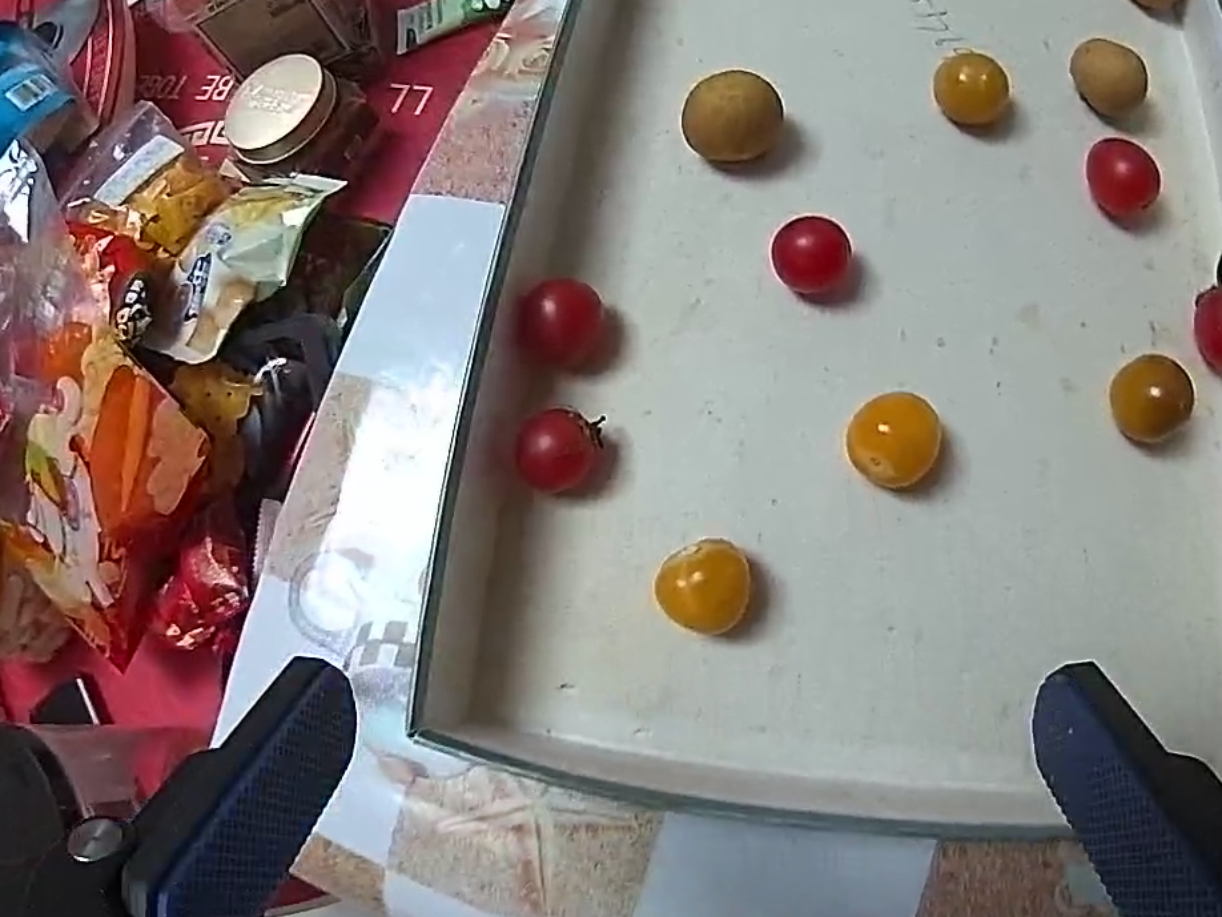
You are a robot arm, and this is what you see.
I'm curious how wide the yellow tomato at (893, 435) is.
0.023 meters
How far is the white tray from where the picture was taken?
0.189 meters
